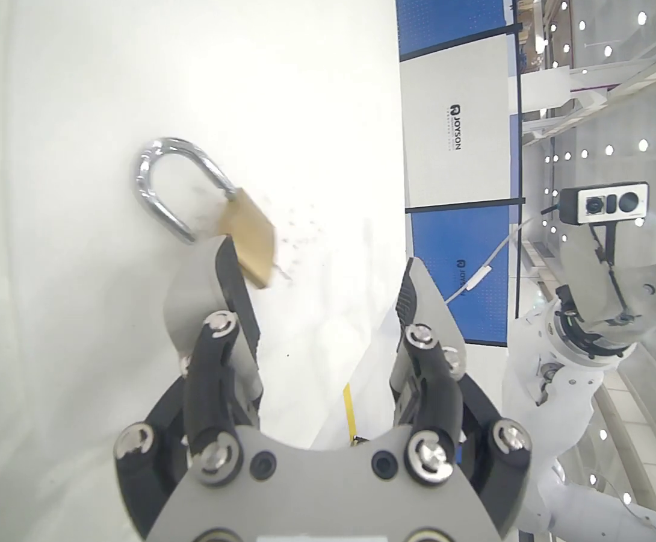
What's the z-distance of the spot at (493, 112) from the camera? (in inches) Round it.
Roughly 87 in from the viewpoint.
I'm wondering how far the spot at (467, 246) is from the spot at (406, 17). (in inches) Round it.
Estimated: 80 in.
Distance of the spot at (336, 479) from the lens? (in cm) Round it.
Estimated at 6 cm.
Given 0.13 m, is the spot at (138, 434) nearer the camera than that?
Yep
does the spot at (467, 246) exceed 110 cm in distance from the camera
Yep
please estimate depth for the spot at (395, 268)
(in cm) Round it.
The camera is 53 cm from the spot at (395, 268).
